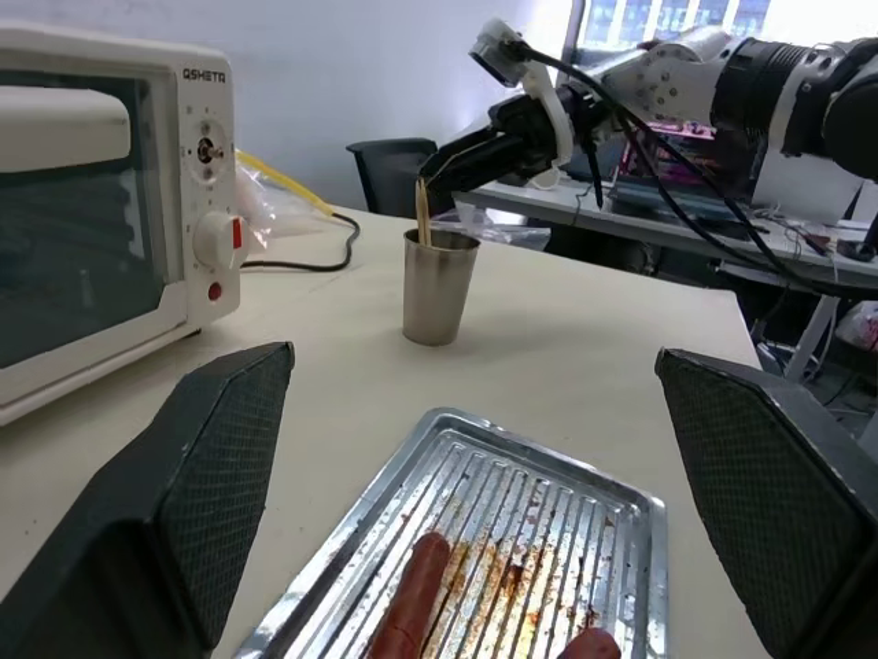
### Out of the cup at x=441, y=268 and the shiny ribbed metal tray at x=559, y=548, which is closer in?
The shiny ribbed metal tray

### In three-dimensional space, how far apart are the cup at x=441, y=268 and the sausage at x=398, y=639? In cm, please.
Approx. 26.6 centimeters

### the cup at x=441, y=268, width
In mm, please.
Approx. 49 millimeters

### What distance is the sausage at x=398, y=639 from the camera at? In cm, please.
Approx. 19.7 centimeters

